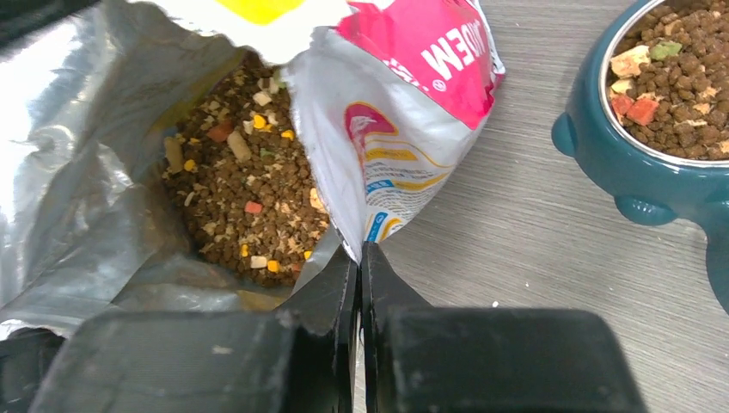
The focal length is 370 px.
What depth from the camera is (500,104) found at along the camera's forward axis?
0.332 m

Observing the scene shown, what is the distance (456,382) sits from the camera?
0.031 metres

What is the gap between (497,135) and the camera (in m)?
0.327

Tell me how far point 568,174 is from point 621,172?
4.6cm

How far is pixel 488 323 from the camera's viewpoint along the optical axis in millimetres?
34

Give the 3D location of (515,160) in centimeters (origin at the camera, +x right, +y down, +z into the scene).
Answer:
(12.7, -4.0, 31.6)

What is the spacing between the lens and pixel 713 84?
0.214 meters

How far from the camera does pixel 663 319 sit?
251mm

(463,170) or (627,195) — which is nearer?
(627,195)

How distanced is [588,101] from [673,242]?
11.5cm

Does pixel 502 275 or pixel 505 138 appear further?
pixel 505 138

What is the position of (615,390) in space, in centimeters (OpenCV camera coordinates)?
(2.1, 1.5, 3.0)

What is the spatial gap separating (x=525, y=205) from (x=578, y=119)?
0.075 m

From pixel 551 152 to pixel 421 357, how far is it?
0.316 m

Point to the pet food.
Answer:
(244, 202)

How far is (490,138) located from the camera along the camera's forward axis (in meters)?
0.329

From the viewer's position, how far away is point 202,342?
0.107 feet
